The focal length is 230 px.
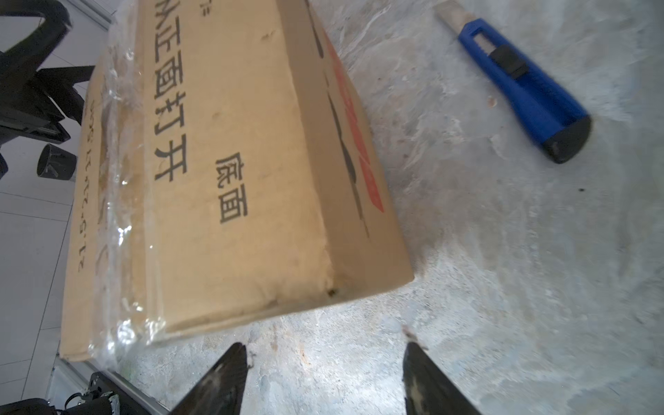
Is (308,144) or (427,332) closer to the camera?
(308,144)

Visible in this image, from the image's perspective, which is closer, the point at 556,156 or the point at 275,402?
the point at 556,156

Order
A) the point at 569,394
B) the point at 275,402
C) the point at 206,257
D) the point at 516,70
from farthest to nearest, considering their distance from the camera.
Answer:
the point at 275,402 > the point at 516,70 > the point at 569,394 > the point at 206,257

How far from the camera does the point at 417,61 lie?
0.874ft

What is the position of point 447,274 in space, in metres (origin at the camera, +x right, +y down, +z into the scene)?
(0.120, 0.044, 0.217)

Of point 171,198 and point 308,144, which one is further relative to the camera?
point 171,198

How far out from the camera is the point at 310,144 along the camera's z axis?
8.4 cm

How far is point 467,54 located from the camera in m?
0.24

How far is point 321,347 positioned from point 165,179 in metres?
0.23

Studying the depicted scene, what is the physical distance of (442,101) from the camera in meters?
0.25

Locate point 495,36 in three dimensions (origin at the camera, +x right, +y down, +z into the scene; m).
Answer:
(0.169, -0.168, 0.224)

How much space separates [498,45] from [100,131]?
1.107ft

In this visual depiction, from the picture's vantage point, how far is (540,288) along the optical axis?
18.6 centimetres

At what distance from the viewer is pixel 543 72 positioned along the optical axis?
200mm

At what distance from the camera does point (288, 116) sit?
86 mm

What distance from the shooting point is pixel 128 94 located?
13.7 centimetres

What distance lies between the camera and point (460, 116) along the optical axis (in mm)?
235

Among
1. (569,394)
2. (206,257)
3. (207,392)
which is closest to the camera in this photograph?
(207,392)

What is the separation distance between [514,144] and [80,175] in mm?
352

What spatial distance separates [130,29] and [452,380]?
34.1 centimetres

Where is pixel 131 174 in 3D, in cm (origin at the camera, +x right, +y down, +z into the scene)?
(-9.7, -2.4, 12.1)

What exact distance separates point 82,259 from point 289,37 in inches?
6.74

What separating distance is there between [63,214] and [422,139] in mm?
790
